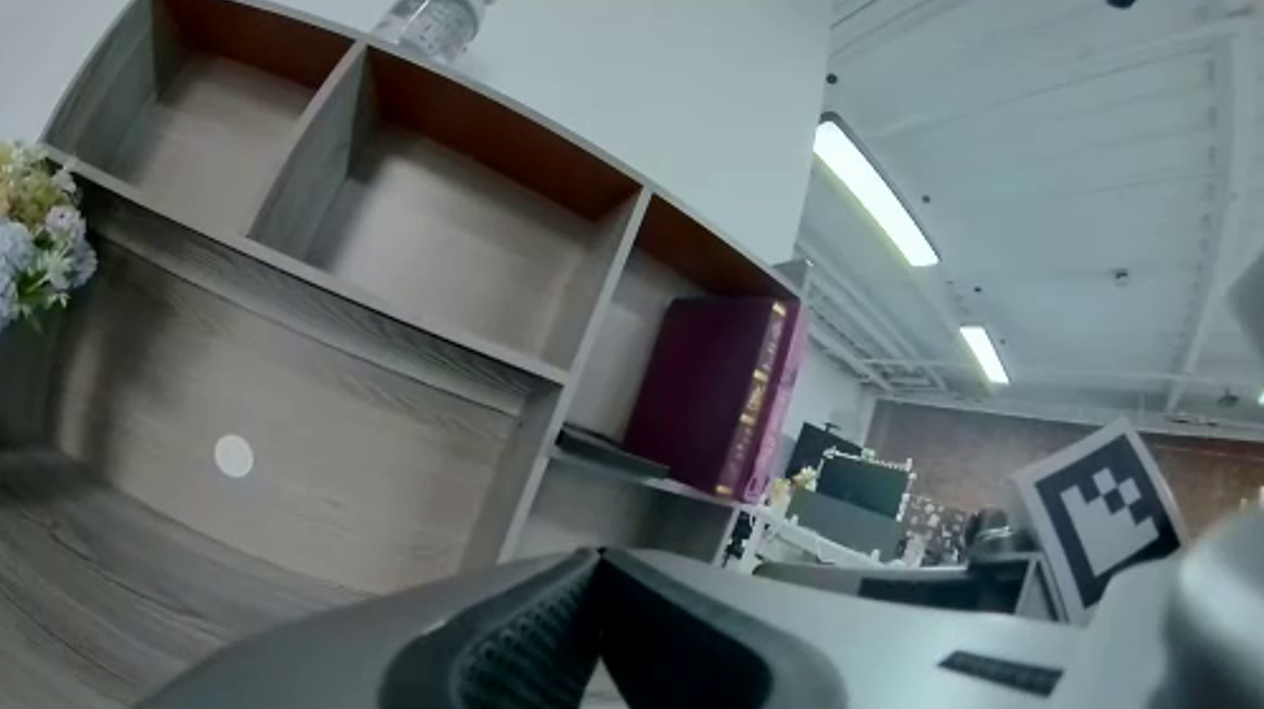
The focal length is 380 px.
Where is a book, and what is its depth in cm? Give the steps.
Position in the image: (705, 391)
Endpoints: (679, 479), (739, 299)
Size in pixels = sqrt((739 - 679)**2 + (479 - 299)**2) = 190 px
True size ~ 21.6 cm
Distance from the camera = focal length * true size / size in pixels = 380 * 21.6 / 190 = 43.2 cm
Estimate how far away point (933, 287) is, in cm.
237.5
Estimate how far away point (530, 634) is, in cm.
7.2
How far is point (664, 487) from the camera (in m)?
0.375
